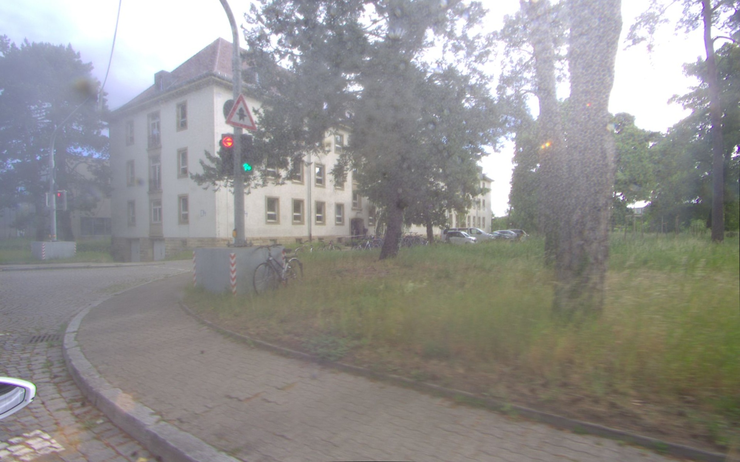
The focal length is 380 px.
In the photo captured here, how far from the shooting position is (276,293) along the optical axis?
7231mm

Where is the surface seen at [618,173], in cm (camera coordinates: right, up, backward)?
(277, 69, -423)

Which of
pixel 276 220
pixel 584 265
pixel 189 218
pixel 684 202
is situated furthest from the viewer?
pixel 684 202

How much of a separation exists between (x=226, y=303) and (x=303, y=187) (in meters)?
28.4

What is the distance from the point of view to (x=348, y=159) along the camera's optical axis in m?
16.6

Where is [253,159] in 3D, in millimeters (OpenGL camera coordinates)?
(-2587, 1688, -8396)

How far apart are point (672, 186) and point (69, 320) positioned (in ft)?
160

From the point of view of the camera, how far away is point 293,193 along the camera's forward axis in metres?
33.3

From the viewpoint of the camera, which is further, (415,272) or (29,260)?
(29,260)

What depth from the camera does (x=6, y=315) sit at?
276 inches

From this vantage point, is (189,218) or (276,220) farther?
(276,220)

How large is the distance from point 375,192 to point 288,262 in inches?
835

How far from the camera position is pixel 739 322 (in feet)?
12.0

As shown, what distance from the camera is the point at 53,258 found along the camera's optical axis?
1898 cm

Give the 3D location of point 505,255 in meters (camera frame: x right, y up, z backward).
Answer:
(5.34, -0.67, -14.99)

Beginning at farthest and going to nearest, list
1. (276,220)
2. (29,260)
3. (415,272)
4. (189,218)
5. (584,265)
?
1. (276,220)
2. (189,218)
3. (29,260)
4. (415,272)
5. (584,265)

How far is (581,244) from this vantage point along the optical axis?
423 centimetres

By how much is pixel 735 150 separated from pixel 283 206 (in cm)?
4612

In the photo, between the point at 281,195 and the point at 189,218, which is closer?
the point at 189,218

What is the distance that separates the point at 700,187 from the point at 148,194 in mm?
52170

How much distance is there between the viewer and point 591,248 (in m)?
4.19

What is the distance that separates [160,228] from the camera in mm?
31507

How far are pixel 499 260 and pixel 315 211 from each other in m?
24.2
